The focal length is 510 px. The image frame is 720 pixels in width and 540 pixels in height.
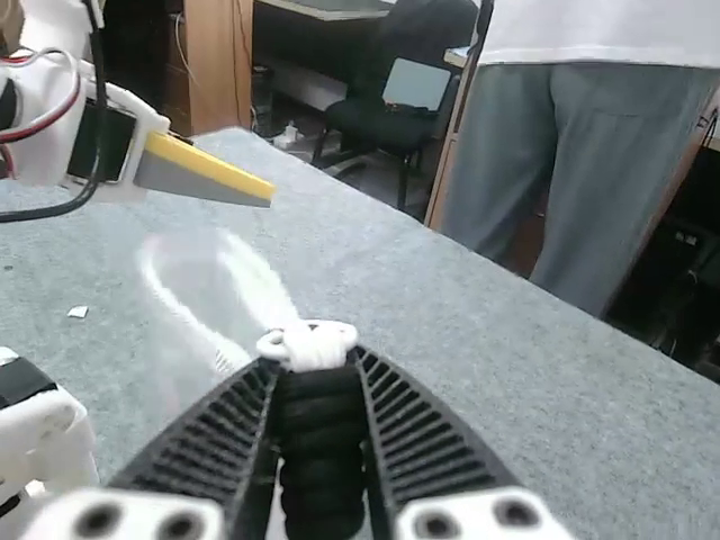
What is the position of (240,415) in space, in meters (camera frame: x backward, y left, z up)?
(-0.102, 0.023, -0.030)

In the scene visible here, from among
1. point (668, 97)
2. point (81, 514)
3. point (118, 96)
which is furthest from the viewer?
point (668, 97)

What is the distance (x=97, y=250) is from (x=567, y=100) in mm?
691

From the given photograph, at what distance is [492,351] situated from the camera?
489mm

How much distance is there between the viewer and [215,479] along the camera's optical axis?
3.37 inches

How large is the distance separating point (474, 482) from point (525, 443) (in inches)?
14.21

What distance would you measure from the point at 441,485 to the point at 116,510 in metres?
0.050

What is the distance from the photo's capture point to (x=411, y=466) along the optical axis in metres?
0.090

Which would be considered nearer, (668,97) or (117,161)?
(117,161)

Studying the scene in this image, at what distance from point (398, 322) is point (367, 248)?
127 mm

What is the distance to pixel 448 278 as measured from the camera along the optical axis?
573 millimetres

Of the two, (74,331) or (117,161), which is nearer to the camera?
(117,161)

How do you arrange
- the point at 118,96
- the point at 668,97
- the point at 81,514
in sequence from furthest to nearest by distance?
the point at 668,97 > the point at 118,96 > the point at 81,514

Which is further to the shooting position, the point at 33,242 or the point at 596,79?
the point at 596,79

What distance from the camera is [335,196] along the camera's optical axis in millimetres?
695

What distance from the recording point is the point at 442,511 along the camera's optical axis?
0.078 meters

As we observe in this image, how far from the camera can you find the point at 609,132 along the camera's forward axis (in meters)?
0.769

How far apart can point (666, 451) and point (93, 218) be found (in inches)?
24.13

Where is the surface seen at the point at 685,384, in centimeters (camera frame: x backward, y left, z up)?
(-48.2, -31.2, -11.4)

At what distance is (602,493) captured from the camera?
383 mm

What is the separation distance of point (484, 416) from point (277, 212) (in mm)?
356

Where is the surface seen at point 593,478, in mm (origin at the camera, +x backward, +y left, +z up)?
(-392, -183, -164)

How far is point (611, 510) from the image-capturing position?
1.222 ft
